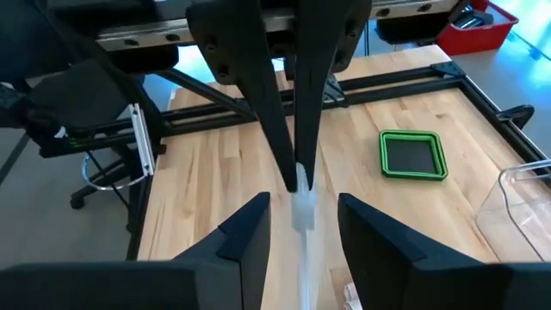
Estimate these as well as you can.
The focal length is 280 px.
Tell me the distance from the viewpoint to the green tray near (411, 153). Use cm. 54.3 centimetres.
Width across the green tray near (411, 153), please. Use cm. Approximately 11.5 centimetres.
